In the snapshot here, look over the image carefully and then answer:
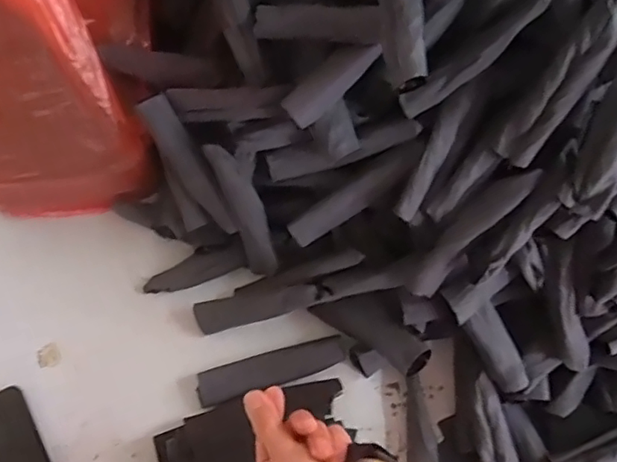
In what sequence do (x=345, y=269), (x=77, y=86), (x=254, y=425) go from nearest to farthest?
(x=254, y=425), (x=77, y=86), (x=345, y=269)

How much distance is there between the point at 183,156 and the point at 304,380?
25.6 cm

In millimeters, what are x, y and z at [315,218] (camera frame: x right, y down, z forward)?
(7, -12, 565)

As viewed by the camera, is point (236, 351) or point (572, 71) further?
point (236, 351)

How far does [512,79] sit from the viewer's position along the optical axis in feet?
1.530

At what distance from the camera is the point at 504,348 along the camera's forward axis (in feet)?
1.788

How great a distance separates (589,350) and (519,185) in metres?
0.174

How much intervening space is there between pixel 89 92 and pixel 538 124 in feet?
1.275

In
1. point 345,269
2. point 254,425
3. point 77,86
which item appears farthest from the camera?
point 345,269

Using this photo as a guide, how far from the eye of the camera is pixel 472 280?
0.500 m

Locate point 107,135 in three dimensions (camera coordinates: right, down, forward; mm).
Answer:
(-194, -92, 557)

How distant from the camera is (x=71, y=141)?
1.876 ft

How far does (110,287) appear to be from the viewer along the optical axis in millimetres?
632

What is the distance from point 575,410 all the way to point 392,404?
17.3 cm

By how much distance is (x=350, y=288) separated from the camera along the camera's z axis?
1.870 feet

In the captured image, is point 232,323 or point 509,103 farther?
point 232,323

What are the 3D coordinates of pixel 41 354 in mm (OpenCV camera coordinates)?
(-278, 128, 603)

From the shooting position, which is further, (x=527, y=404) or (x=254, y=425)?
(x=527, y=404)

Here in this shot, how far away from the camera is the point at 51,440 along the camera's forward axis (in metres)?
0.568

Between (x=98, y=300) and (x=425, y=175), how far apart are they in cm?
37.4

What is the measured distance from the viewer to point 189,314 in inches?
24.39

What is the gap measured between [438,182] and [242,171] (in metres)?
0.191

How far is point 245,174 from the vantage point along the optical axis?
57.0 centimetres
